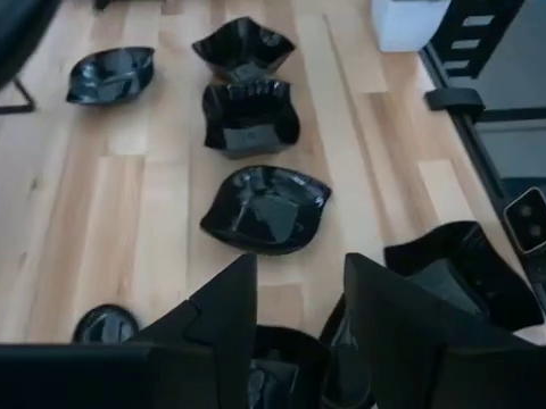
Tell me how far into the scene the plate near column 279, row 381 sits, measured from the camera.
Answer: 0.247 m
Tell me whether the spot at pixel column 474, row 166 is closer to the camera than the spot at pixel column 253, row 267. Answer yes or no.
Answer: no
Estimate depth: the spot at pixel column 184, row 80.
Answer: 0.423 m
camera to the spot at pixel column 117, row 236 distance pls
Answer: 0.316 m
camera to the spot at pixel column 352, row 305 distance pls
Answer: 0.098 m
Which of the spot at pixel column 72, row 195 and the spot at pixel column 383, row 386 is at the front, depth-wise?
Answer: the spot at pixel column 383, row 386
